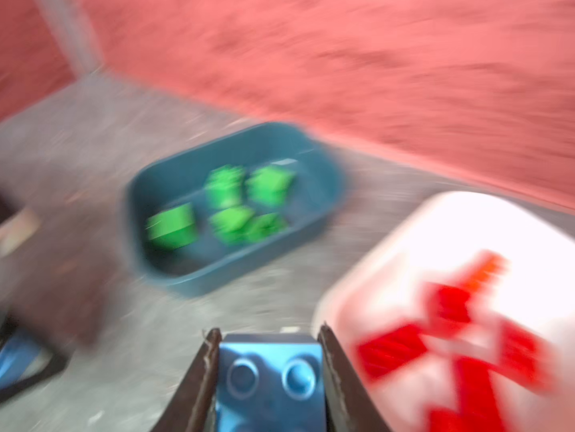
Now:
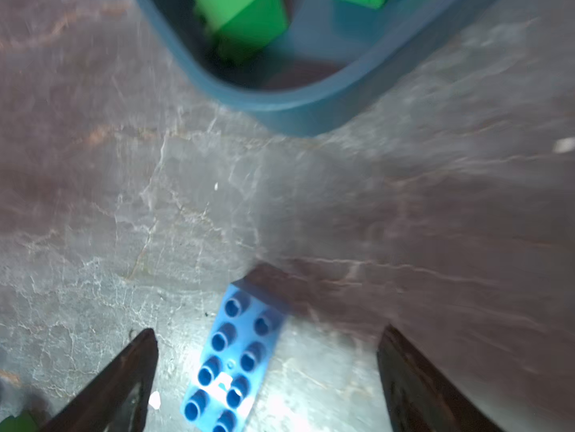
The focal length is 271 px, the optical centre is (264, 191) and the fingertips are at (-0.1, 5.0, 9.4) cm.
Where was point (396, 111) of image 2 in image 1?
[227, 296]
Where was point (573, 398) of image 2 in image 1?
out of view
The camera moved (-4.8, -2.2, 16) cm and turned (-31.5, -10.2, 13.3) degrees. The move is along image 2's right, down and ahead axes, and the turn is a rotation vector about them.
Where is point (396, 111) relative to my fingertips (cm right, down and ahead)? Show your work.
In image 1: (227, 296)
Lens distortion: small
With the camera's turn undone = (227, 296) rotated by (31.5, 10.2, -13.3) degrees = (284, 142)
Shift in x = 284 - 396 = -112 px
Pixels from centre = 284 - 264 = 20 px
Depth = (focal length * move right - pixels from centre * move ahead) / shift = (271 * (-4.8) - 20 * 16) / (-112) = (-1300.8 - 320) / (-112) = -1620.8 / (-112) = 14.5 cm
Right of the camera ~ 7.1 cm
Down from the camera ~ -4.0 cm
From the fingertips = (right, down, depth) - fingertips = (7.1, -4.0, 14.5) - (-0.1, 5.0, 9.4) = (7.2, -9.0, 5.1) cm
Between the fingers? no
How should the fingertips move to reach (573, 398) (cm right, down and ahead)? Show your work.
In image 1: out of view, so can't triangulate
Estimated depth ~ 10.7 cm
Right of the camera ~ 12.2 cm
Down from the camera ~ 7.7 cm
From the fingertips = (right, down, depth) - fingertips = (12.2, 7.7, 10.7) - (-0.1, 5.0, 9.4) = (12.3, 2.7, 1.3) cm
Between the fingers? no
